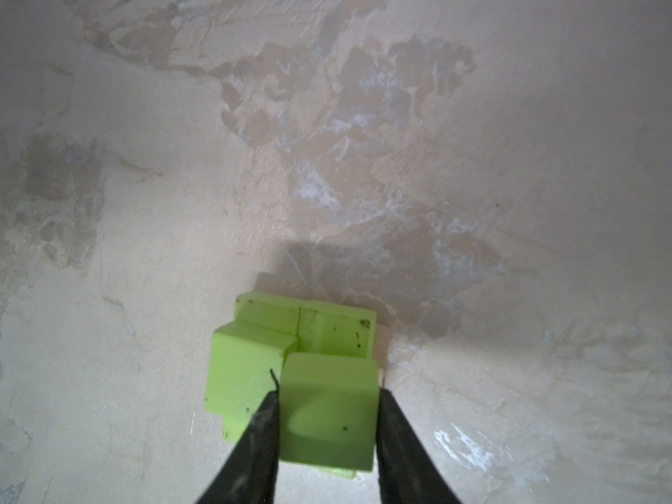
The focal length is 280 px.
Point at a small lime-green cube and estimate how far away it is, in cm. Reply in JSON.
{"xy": [329, 385], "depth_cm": 8.3}
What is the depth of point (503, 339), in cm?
12.4
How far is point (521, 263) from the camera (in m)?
0.122
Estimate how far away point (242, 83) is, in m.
0.155
